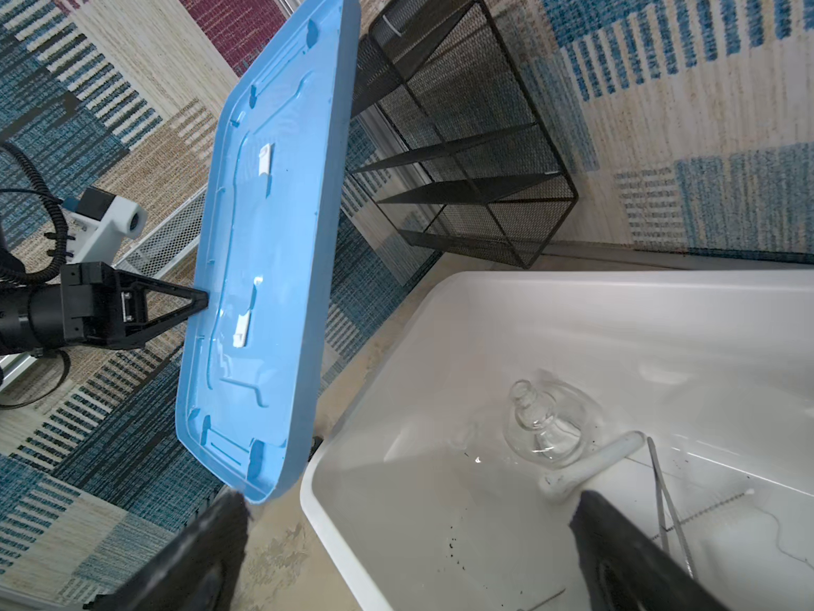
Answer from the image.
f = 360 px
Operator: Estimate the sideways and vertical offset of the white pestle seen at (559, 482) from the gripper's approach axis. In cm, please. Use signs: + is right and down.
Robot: 13.7, 18.7
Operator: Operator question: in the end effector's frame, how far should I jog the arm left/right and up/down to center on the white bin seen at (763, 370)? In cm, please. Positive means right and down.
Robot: 20.8, 3.4
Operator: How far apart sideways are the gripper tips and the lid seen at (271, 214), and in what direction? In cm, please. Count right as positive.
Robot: -11.4
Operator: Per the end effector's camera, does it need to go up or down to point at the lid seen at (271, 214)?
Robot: up
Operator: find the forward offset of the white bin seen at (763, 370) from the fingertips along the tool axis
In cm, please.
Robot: 10.8
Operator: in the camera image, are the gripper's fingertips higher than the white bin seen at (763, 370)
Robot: no
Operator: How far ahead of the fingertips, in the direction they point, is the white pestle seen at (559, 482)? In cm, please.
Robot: 16.1
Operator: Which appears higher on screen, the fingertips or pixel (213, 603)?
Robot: the fingertips
